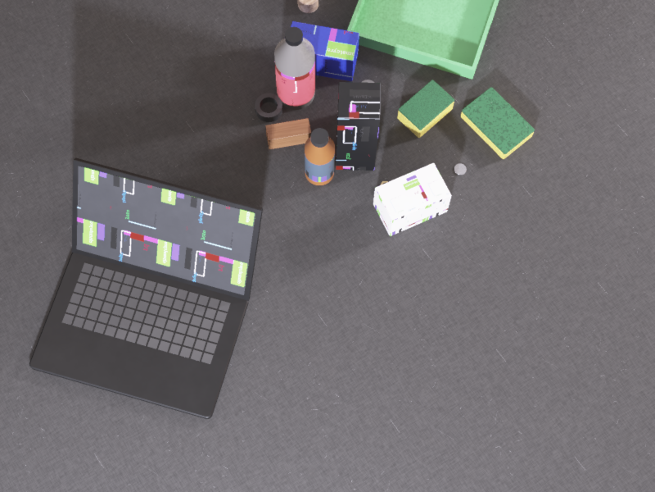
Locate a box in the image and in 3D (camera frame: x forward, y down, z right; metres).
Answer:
[358, 125], at (1.924, -0.197, 0.051)

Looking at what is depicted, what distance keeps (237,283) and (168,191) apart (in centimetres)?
20.2

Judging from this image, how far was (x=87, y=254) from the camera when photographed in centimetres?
201.3

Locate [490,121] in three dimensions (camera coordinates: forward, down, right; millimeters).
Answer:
(2098, -223, 292)

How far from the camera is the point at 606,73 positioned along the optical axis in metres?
2.163

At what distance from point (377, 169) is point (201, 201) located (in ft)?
1.198

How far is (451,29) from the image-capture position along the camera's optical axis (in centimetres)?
219.0

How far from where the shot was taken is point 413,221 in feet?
6.661

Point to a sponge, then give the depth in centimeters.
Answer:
[497,122], 209.8 centimeters

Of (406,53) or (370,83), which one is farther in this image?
(406,53)

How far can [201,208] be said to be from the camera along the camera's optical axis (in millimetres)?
1894

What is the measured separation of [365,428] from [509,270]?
14.77 inches

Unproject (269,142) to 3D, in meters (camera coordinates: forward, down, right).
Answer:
(2.075, -0.184, -0.102)

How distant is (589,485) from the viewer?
6.226 ft

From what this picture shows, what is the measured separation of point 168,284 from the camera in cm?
199.9

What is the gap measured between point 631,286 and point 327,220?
0.539 meters

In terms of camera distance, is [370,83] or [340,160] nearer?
[370,83]

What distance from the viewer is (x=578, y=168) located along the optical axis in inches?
82.49
